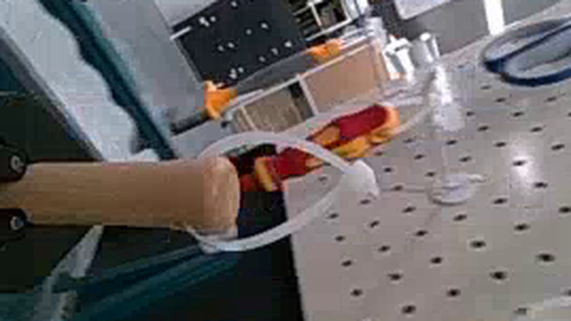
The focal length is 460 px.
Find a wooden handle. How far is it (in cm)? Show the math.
Location: (172, 194)
Edge pixels: (76, 164), (76, 224)
Size in pixels = 224 − 164 = 60 px
Actual size ≈ 1.5 cm
Depth = focal length × actual size ÷ size in pixels = 460 × 1.5 ÷ 60 = 11.5 cm
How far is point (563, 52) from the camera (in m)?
0.276
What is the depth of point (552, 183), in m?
0.314
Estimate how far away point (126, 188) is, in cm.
11.0
